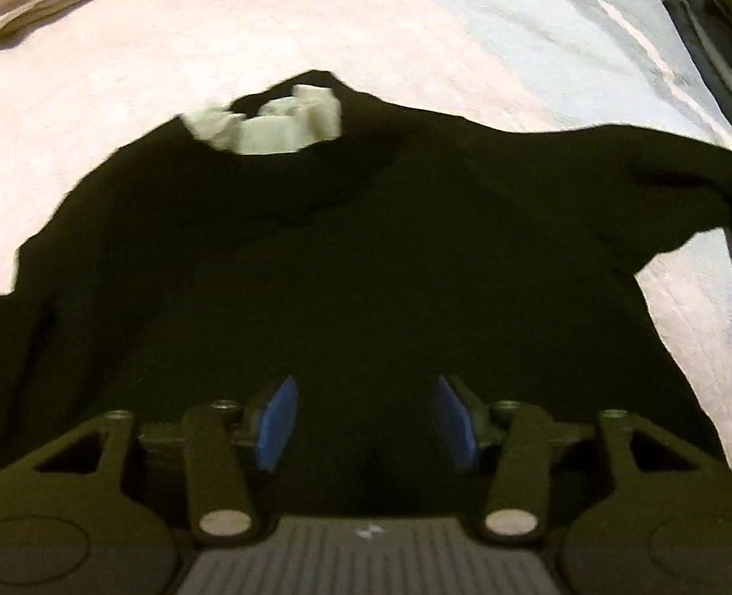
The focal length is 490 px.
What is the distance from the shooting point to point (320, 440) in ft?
0.823

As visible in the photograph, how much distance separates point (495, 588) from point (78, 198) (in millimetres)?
288

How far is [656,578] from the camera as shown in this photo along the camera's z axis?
0.150 ft

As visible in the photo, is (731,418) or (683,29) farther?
(683,29)

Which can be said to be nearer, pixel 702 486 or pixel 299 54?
pixel 702 486

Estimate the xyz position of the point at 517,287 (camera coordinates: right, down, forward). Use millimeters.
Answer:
(98, -6, 305)

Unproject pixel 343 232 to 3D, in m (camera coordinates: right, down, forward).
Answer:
(-0.014, -0.040, 0.300)

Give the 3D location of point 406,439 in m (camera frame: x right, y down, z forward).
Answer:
(0.022, 0.077, 0.257)

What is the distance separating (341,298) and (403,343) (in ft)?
0.146

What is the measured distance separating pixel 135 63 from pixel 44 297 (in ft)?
0.699

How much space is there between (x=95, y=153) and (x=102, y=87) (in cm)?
7.0

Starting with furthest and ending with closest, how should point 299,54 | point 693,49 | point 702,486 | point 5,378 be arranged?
point 693,49 → point 299,54 → point 5,378 → point 702,486

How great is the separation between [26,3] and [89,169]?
0.208 metres

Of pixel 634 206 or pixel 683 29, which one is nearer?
pixel 634 206

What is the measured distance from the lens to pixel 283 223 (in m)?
0.293

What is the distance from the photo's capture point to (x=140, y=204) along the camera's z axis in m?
0.257

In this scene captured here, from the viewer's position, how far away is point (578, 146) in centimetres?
36.9

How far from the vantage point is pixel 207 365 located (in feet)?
0.834

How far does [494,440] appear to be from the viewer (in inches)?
3.68

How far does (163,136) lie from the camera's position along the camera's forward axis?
248 mm

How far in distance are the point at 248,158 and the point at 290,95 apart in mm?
67

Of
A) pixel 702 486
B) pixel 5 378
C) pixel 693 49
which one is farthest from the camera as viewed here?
pixel 693 49

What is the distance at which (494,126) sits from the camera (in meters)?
0.376
